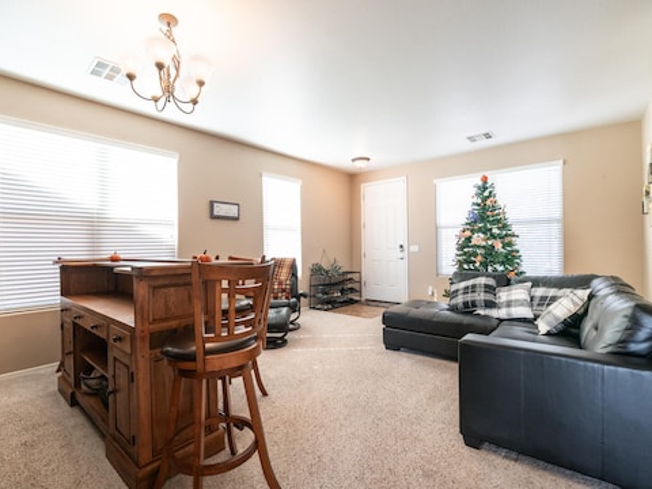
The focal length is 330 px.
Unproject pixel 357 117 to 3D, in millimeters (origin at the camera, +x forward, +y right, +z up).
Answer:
(3944, 375, 1533)

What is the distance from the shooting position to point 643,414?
1492 mm

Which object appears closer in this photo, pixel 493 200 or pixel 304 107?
pixel 304 107

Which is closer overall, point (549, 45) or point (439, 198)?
point (549, 45)

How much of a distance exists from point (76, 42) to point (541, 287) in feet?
14.6

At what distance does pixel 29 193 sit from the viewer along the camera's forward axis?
2.94 meters

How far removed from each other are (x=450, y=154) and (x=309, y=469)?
5.24m

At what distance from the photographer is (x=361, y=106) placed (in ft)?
11.9

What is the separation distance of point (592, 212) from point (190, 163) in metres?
5.45

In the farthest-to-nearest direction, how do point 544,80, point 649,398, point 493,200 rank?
1. point 493,200
2. point 544,80
3. point 649,398

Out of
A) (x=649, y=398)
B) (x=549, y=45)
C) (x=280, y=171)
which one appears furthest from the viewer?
(x=280, y=171)

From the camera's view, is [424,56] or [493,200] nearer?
[424,56]

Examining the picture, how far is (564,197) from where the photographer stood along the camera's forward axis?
4764 millimetres

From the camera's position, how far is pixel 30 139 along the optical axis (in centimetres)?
296

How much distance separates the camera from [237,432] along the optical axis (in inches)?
81.2

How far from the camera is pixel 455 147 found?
5.24 meters

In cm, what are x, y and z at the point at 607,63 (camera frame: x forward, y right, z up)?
(293, 244, 158)

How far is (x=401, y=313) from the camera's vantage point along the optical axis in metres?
3.48

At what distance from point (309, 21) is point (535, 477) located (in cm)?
299

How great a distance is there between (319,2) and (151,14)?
1.12 meters

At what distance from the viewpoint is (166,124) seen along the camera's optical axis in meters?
3.95

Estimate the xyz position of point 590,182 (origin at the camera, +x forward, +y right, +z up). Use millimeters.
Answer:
(4585, 3588, 843)

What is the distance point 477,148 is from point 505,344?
4.33m
